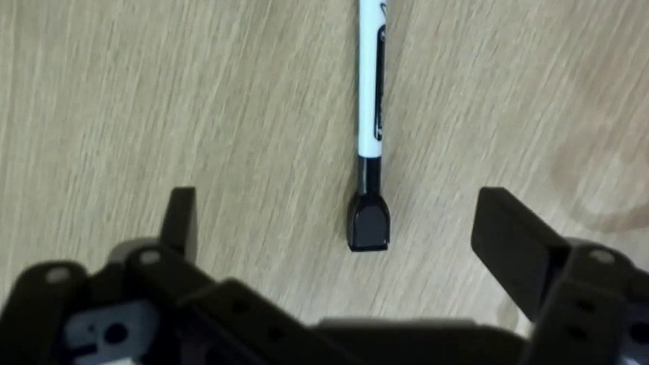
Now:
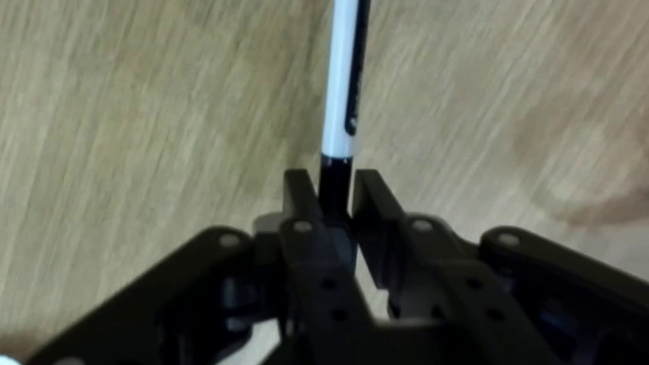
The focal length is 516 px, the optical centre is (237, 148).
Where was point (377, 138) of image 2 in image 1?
[442, 181]
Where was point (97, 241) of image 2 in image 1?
hidden
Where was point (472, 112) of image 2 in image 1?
[514, 153]
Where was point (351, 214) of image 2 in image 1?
moved
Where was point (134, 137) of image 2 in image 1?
[250, 201]
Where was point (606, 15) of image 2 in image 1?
[610, 68]
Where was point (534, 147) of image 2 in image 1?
[567, 174]
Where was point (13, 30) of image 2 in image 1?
[155, 131]
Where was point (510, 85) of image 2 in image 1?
[541, 129]
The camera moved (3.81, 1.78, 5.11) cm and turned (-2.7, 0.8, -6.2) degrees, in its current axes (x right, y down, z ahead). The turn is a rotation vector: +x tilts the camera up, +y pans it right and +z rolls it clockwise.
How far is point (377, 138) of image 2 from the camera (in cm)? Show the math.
In image 1: (442, 181)
Lens distortion: small
With the camera's turn undone = (442, 181) rotated by (2.7, -0.8, 6.2) degrees = (430, 178)
Shift in x = 430 - 377 = 53 px
Pixels from centre = 430 - 237 = 193 px
Depth = (focal length * move right - pixels from centre * move ahead) / shift = (516 * 3.81 - 193 * 5.11) / 53 = (1965.96 - 986.23) / 53 = 979.73 / 53 = 18.5 cm
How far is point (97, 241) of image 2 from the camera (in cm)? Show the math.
In image 1: hidden, so can't triangulate
Depth by eye ≈ 20.1 cm
